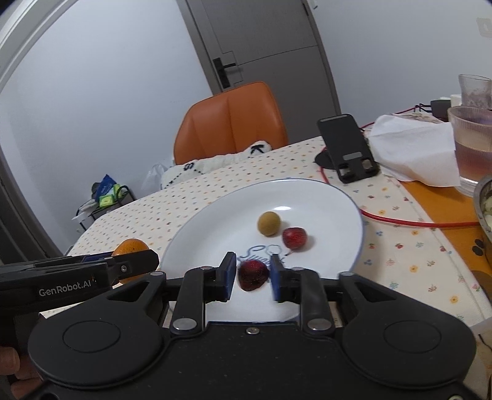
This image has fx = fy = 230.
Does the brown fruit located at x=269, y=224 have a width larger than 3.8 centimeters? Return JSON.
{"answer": false}

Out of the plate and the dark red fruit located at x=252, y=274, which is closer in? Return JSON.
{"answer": "dark red fruit"}

